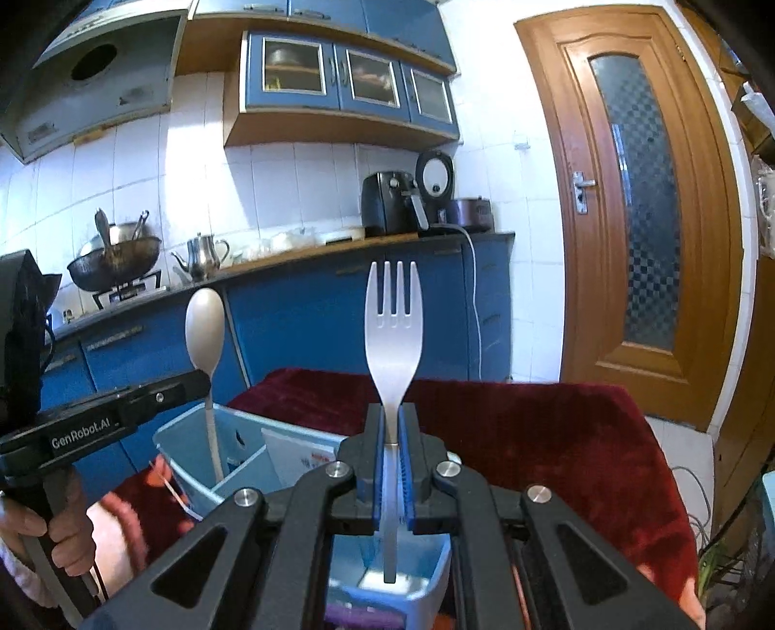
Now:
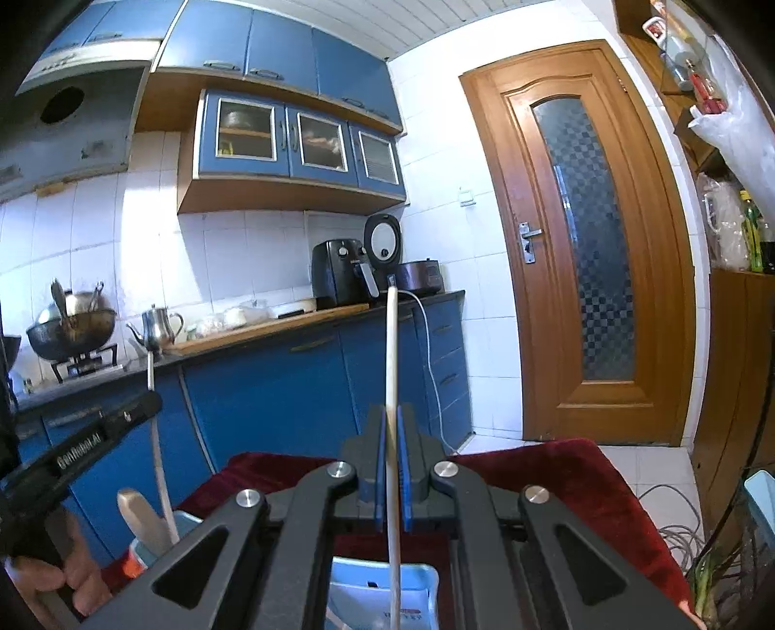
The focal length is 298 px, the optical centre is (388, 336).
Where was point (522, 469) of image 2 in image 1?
[553, 404]
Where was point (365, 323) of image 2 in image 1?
[413, 253]
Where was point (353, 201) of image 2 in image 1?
[405, 136]
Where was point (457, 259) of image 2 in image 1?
[509, 200]
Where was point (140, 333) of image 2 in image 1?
[185, 260]
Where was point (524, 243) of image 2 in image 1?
[577, 192]
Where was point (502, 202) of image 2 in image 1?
[557, 149]
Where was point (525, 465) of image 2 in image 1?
[556, 401]
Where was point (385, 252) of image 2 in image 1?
[437, 188]
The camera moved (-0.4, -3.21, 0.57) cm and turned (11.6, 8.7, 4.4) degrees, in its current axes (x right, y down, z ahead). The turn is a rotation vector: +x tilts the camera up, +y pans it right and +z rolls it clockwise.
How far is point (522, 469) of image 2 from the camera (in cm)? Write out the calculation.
In image 1: (553, 404)
Lens distortion: too large to triangulate
Depth: about 31.5 cm
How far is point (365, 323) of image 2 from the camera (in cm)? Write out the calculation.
In image 1: (413, 253)
Lens distortion: small
Corrected for the turn = (413, 253) rotated by (-11.6, -8.7, -4.4) degrees = (364, 316)
Shift in y = 316 - 323 = -7 px, too small to triangulate
Depth: about 95.7 cm
